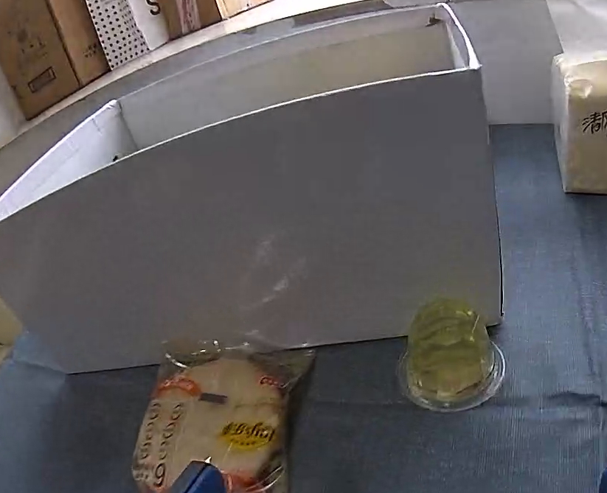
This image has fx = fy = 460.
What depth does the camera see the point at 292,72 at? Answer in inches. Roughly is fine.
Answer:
13 inches
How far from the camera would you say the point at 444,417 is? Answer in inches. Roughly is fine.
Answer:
6 inches
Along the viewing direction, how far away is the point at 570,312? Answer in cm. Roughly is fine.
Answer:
18 centimetres
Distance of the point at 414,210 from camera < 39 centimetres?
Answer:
yes
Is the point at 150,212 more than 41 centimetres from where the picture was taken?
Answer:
no
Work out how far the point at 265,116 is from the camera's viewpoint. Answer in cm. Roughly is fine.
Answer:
15 centimetres
